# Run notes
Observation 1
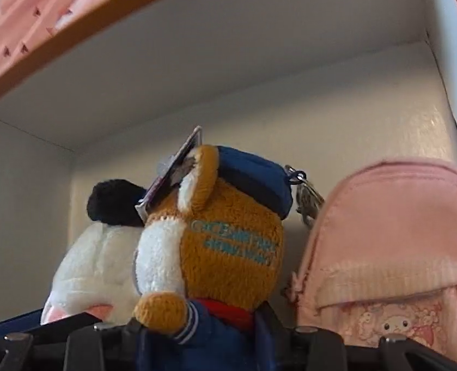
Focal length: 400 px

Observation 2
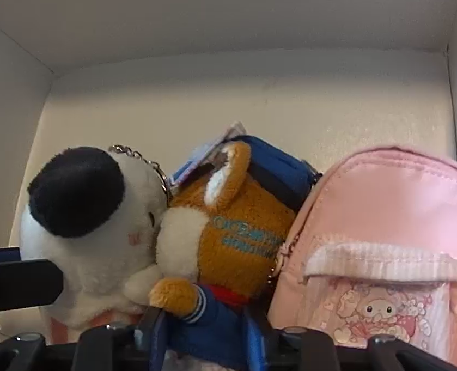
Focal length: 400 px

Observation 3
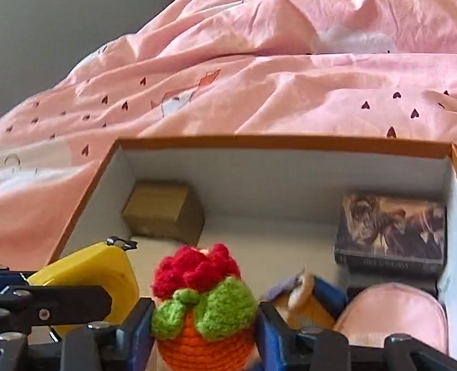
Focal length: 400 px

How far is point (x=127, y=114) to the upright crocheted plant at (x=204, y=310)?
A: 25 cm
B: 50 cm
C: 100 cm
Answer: B: 50 cm
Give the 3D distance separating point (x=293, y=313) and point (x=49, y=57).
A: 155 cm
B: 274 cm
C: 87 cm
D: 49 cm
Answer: A: 155 cm
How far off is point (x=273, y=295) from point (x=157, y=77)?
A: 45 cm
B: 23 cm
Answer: A: 45 cm
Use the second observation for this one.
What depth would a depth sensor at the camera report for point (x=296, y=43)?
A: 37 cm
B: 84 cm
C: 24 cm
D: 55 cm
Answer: C: 24 cm
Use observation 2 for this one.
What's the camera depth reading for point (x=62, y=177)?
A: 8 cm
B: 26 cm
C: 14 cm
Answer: C: 14 cm
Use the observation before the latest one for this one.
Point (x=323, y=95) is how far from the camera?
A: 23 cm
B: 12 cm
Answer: A: 23 cm
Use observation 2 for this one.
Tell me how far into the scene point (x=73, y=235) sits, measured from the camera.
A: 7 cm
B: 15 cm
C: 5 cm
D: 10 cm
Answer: B: 15 cm
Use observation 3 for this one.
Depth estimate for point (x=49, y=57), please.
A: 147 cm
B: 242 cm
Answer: A: 147 cm
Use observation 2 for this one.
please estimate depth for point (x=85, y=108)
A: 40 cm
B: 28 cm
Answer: B: 28 cm
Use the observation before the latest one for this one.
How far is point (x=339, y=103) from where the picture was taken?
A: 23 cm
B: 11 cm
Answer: A: 23 cm
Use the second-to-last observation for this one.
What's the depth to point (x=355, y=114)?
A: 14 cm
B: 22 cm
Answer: B: 22 cm
